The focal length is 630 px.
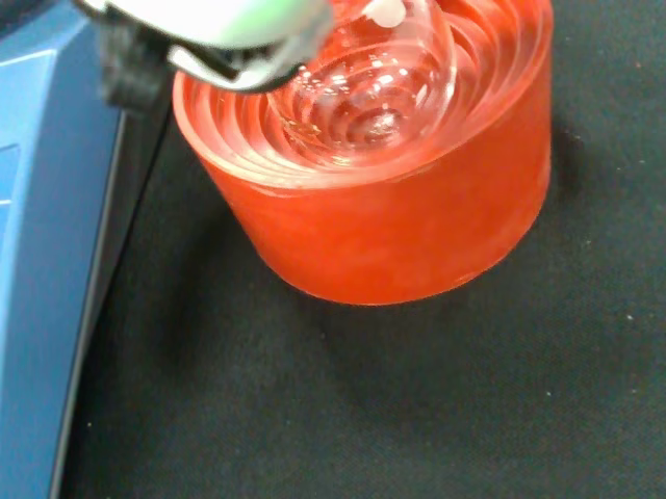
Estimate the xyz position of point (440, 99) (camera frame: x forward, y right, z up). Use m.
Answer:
(0.154, 0.025, 0.037)

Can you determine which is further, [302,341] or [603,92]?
[603,92]

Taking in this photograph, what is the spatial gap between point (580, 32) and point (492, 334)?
0.369 feet

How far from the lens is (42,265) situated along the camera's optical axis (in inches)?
5.75

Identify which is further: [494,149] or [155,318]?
[155,318]

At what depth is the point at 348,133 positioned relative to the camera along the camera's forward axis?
159 mm

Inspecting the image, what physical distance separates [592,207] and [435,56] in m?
0.057

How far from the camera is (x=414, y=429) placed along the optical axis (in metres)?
0.145

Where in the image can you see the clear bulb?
(375, 83)

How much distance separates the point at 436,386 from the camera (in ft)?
0.491

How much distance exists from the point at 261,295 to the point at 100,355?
0.048 meters

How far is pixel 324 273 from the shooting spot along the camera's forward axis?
0.518 feet

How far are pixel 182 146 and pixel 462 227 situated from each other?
116 mm

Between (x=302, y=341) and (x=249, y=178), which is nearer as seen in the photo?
(x=249, y=178)

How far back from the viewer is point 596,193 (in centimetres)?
16.9

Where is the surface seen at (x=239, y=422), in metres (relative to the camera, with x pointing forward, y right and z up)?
(0.157, -0.024, -0.042)

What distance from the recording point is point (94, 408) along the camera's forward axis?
169 mm

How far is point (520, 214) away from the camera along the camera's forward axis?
159 millimetres
